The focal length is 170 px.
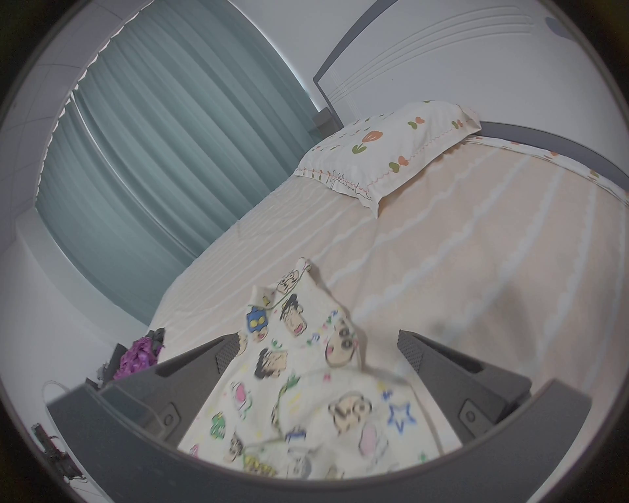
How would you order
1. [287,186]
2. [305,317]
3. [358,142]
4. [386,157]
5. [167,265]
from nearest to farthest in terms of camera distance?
1. [305,317]
2. [386,157]
3. [358,142]
4. [287,186]
5. [167,265]

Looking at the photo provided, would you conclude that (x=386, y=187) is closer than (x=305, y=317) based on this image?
No

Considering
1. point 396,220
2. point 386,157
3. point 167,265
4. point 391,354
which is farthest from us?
point 167,265

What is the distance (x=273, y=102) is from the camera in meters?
1.03

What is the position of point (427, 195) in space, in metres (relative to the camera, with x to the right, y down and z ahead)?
(0.195, -0.097, 0.250)

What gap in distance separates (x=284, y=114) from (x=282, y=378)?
5.149ft

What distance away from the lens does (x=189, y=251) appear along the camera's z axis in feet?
4.58

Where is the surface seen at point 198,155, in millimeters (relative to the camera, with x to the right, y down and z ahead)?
(-906, -753, 1044)

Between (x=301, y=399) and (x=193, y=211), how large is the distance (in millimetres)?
1596

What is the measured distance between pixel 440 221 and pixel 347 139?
1.535ft

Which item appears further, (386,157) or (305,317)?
(386,157)

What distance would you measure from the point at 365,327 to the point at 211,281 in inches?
23.98

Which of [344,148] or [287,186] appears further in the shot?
[287,186]

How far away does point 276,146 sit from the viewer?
1.22 meters

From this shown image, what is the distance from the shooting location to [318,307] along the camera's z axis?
21.2cm

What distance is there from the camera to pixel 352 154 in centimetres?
33.6

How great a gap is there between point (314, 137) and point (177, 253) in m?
1.66

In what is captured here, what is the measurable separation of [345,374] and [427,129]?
458 mm

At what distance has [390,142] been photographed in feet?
0.95

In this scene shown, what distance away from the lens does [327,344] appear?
6.12 inches

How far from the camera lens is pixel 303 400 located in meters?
0.12

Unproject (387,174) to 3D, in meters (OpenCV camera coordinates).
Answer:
(0.134, -0.144, 0.282)

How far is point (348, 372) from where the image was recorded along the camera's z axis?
5.18 inches
